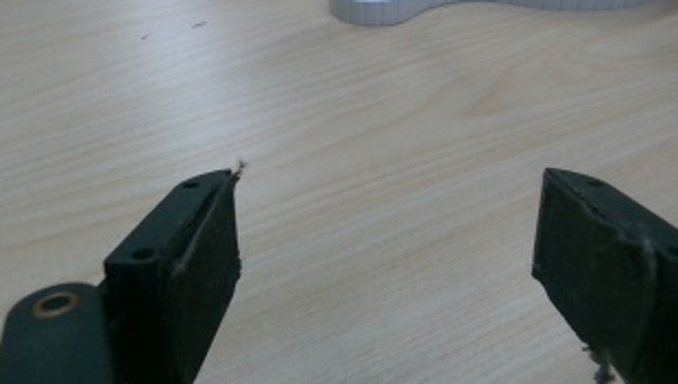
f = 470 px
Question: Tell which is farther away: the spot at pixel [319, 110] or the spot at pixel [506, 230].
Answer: spot at pixel [319, 110]

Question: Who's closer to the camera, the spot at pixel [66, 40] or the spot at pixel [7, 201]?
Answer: spot at pixel [7, 201]

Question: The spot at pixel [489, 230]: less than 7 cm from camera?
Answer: no

